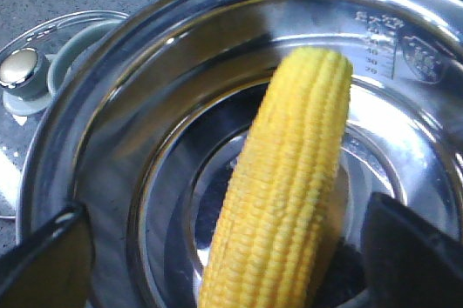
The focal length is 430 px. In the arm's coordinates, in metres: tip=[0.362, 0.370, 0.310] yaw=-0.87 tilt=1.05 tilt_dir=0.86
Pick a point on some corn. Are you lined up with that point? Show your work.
Corn: at (268, 231)
Going straight down, the gripper lands at: (272, 294)
Error right in the image ≈ 0.002 m
Error up in the image ≈ 0.021 m
Image right, in the arm's axes = (cos(yaw), sin(yaw)) = (cos(-0.87), sin(-0.87)) = (0.645, -0.764)
Image up, in the arm's axes = (-sin(yaw), cos(yaw)) = (0.764, 0.645)
Move = error right × image right + error up × image up = 0.002 × (0.645, -0.764) + 0.021 × (0.764, 0.645) = (0.017, 0.012) m
Target = tip + move = (0.362, 0.370) + (0.017, 0.012) = (0.379, 0.382) m
Length of the move = √(0.017² + 0.012²) = 0.021 m
Lined up (within 0.02 m)? 0.021 ≥ 0.02, so no
